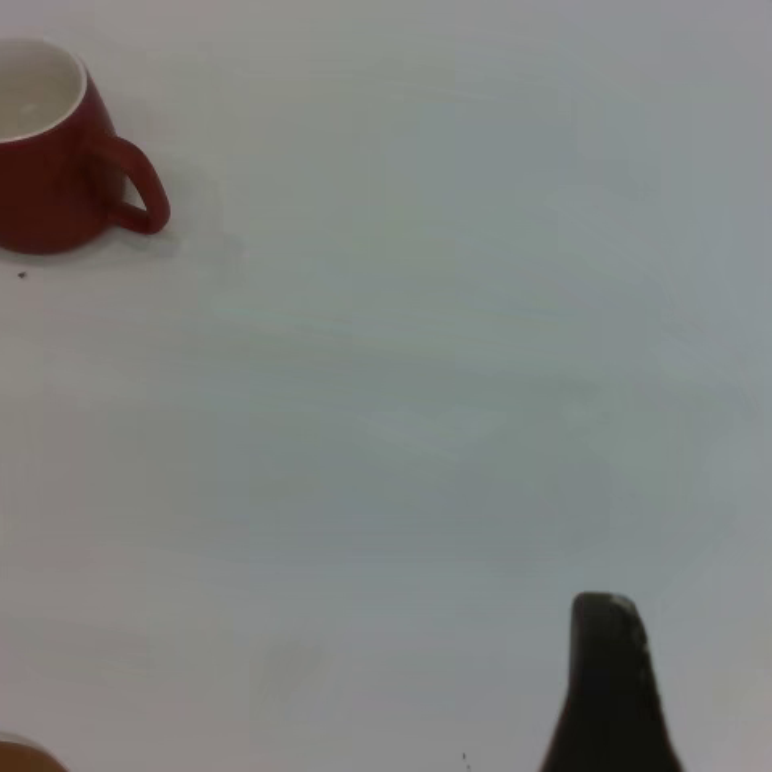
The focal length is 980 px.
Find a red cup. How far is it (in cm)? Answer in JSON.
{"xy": [39, 151], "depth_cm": 47.7}
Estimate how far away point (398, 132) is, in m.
0.61
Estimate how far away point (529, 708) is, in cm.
44.2
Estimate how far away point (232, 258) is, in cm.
55.3
